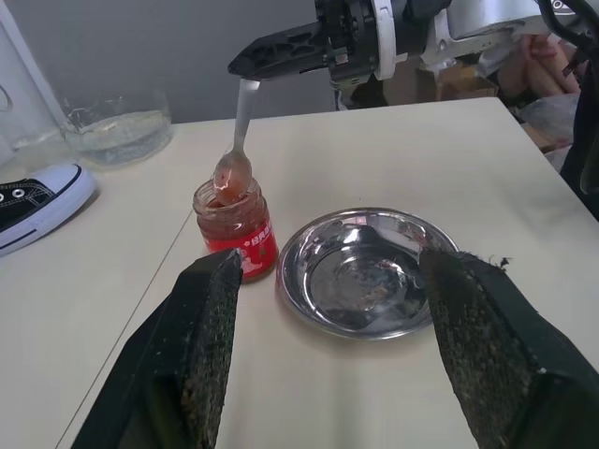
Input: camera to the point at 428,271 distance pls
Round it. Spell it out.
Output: ten centimetres
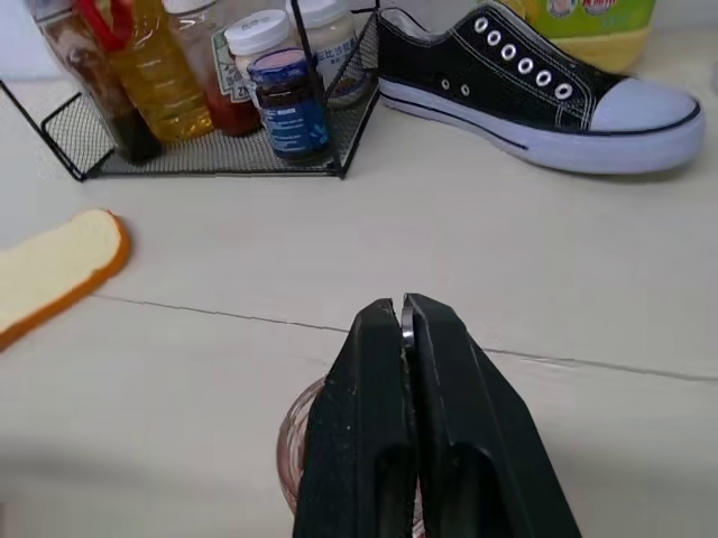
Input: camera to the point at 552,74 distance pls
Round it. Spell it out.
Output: thirty-one centimetres
